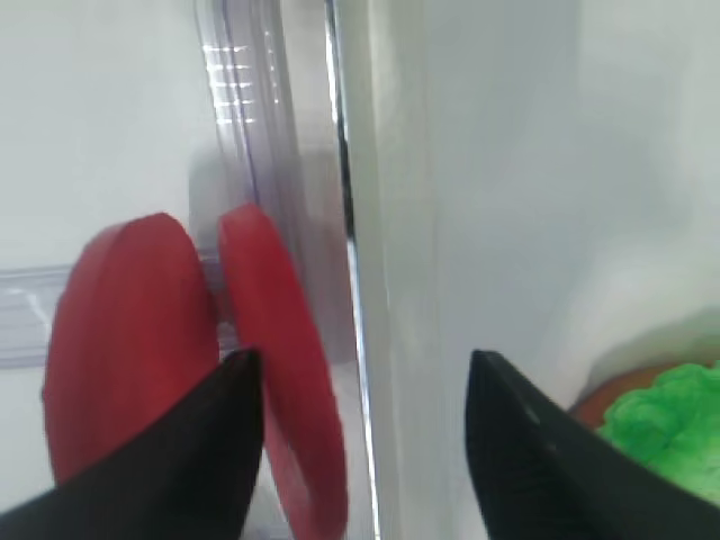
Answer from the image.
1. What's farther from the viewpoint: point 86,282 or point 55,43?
Point 55,43
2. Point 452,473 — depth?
21 cm
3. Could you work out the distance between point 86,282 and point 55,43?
8 cm
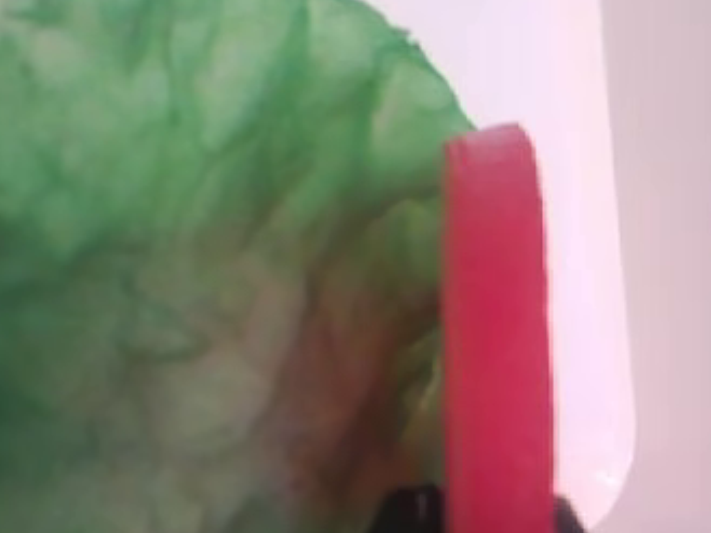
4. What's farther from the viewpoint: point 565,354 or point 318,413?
Point 565,354
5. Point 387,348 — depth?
15 cm
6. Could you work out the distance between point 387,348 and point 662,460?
12 cm
